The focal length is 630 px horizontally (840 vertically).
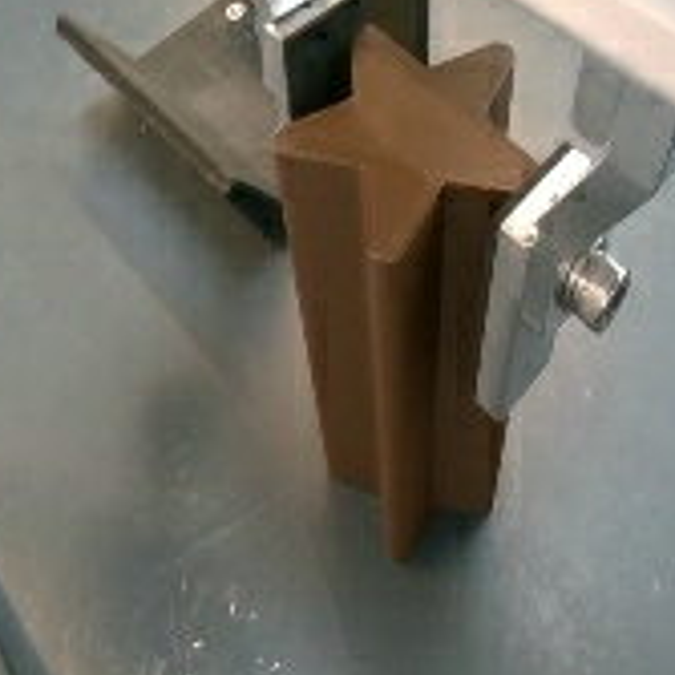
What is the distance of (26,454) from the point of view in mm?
224

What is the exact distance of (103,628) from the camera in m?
0.191

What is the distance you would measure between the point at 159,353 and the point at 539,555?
5.70 inches

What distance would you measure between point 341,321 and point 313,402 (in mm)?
76

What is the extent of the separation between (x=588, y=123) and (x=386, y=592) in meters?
0.123

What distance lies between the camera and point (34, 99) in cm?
32.2

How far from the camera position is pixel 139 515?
207 millimetres

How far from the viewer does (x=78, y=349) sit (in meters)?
0.244

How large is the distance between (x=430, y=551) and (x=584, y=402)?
67 mm

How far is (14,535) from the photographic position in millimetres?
209

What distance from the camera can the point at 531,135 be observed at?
273mm

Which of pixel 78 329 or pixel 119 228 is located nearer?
pixel 78 329

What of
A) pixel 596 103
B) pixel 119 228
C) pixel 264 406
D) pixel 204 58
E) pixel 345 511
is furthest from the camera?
pixel 204 58

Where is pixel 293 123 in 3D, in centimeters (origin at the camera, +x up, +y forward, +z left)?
(3.2, 12.9, 0.9)

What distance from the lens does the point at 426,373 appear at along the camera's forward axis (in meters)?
0.142

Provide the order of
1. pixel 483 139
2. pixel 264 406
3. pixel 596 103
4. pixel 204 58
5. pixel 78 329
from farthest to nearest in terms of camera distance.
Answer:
1. pixel 204 58
2. pixel 78 329
3. pixel 264 406
4. pixel 483 139
5. pixel 596 103

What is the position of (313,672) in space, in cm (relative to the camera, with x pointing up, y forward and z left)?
(-7.2, 17.7, 0.7)

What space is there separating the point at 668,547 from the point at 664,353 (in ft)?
0.184

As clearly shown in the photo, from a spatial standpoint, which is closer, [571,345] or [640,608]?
[640,608]

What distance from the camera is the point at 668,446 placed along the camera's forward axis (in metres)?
0.196

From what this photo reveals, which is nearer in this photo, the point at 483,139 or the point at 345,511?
the point at 483,139

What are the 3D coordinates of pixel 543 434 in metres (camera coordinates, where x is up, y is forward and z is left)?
(-0.024, 0.204, -0.068)

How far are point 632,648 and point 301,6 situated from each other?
0.152m
